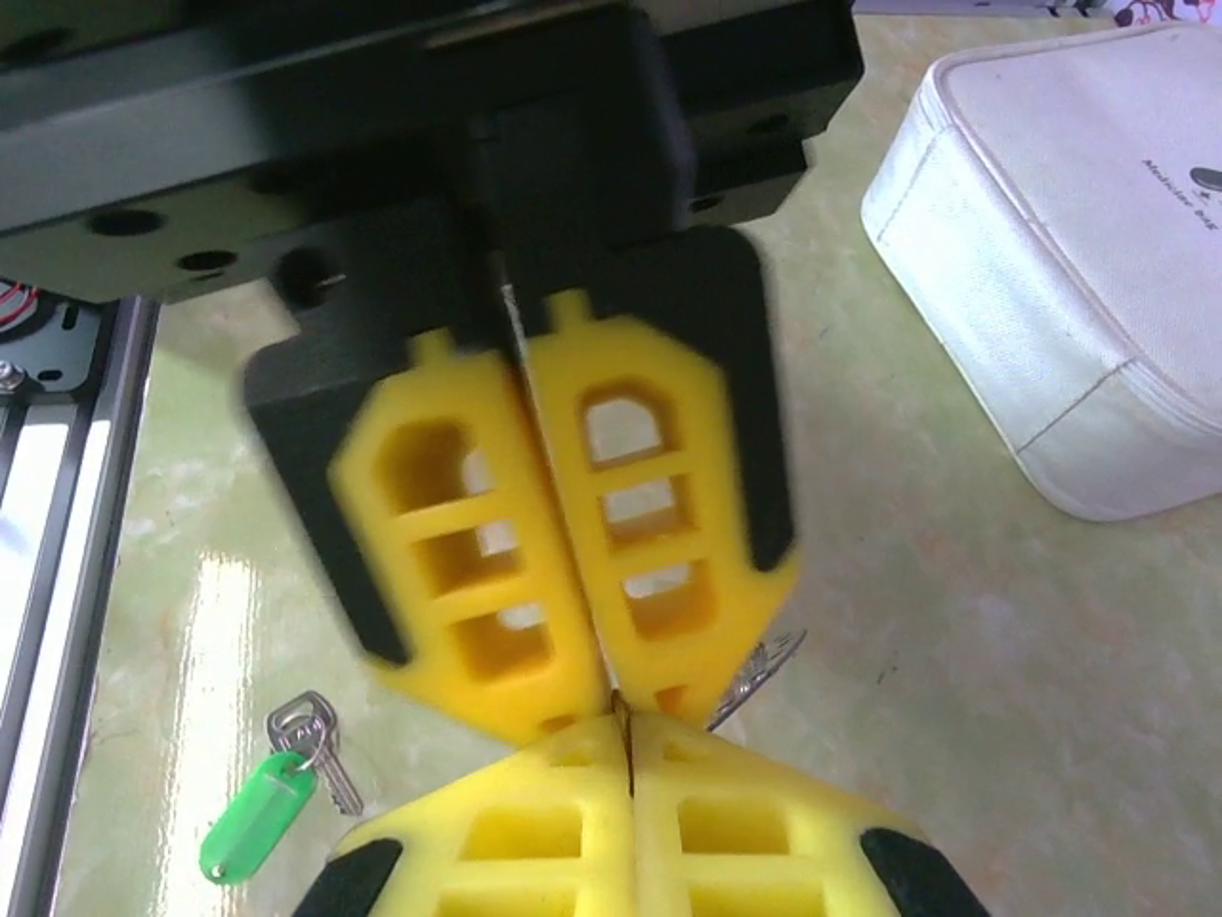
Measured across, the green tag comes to 2 cm.
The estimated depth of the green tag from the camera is 28 cm.
